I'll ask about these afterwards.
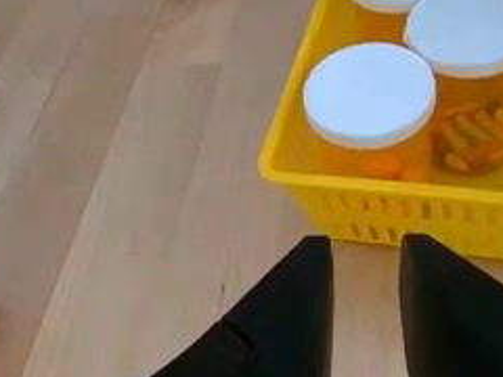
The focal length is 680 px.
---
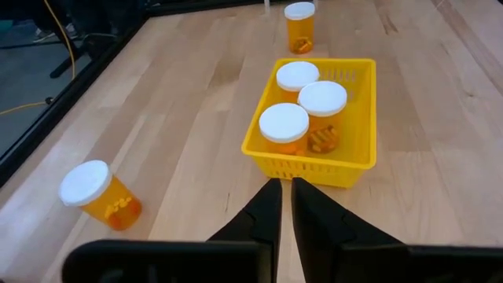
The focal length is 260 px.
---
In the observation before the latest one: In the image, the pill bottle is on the right.
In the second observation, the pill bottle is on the left.
